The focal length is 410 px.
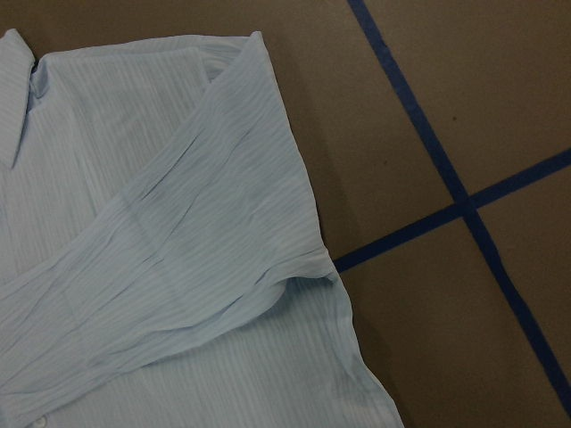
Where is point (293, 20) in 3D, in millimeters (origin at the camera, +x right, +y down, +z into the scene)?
(6, -148, 316)

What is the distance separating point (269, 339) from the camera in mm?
304

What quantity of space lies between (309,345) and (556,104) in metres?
0.23

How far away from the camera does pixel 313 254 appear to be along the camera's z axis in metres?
0.28

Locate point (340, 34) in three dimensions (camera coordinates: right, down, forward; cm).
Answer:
(4.0, -13.3, 30.7)

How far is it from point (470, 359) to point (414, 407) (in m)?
0.05

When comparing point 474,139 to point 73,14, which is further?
point 73,14

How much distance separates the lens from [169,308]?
32.4cm

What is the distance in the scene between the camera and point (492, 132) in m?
0.28

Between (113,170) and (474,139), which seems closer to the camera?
(474,139)

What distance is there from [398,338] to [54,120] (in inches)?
13.26

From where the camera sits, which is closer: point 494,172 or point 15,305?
point 494,172

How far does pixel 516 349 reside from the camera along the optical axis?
267 millimetres

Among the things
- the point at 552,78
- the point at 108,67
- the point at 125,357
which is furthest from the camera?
the point at 108,67

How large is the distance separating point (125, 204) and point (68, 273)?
7.9 centimetres

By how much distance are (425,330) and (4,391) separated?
356mm

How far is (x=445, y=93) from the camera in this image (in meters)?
0.29

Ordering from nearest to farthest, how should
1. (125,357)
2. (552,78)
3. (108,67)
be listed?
(552,78), (125,357), (108,67)

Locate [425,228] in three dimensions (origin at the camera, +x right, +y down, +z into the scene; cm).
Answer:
(9.6, 1.1, 28.5)

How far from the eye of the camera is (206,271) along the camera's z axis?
31.8 cm

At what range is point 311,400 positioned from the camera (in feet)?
0.96

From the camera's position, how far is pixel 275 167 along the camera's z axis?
0.30 metres

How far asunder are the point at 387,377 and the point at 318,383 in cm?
4.8
